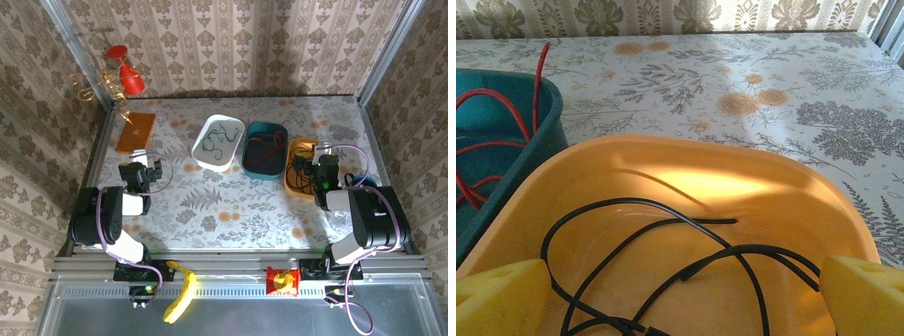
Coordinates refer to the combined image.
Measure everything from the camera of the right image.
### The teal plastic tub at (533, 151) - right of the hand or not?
no

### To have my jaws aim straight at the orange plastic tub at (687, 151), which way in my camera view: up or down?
That's a move up.

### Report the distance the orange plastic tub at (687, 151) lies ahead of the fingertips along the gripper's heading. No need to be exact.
7 cm forward.

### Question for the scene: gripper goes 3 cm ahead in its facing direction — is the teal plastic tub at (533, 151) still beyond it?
yes

